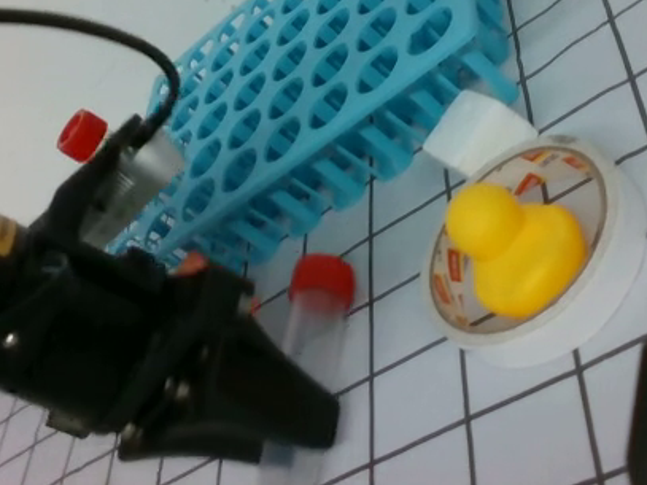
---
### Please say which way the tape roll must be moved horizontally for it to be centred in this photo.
left

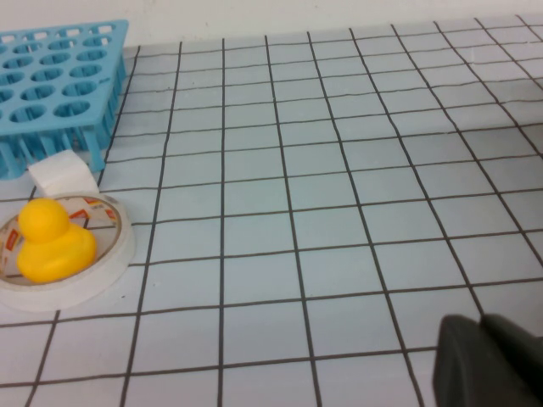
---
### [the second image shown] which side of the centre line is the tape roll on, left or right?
left

